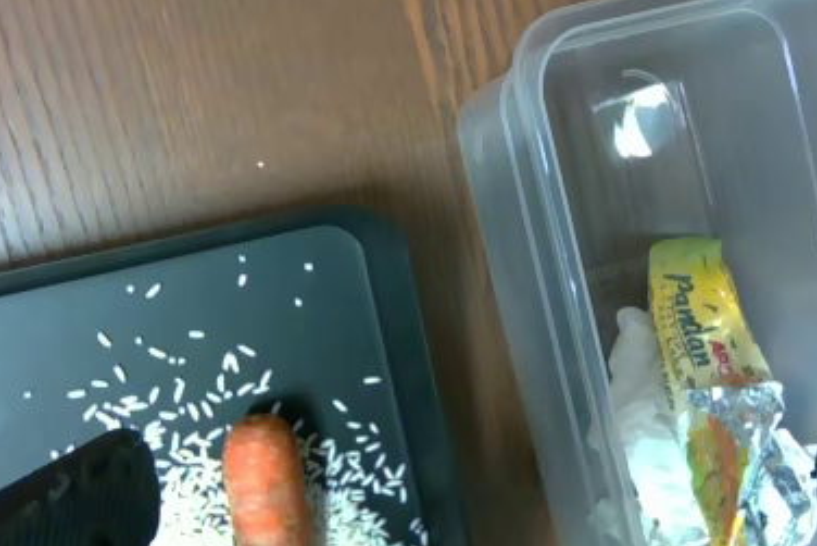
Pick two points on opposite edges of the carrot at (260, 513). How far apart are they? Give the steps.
Real size ~ 2.5 cm
Endpoints: (233, 518), (306, 505)
Size in pixels = sqrt((306 - 233)**2 + (518 - 505)**2) = 74 px
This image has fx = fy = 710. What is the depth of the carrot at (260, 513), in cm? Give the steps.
Distance = focal length * real size / size in pixels = 710 * 2.5 / 74 = 24.0 cm
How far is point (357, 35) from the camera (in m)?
0.29
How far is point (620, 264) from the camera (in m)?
0.32
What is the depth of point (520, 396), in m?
0.31
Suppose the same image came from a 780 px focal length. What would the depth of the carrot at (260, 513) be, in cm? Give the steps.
Distance = focal length * real size / size in pixels = 780 * 2.5 / 74 = 26.4 cm
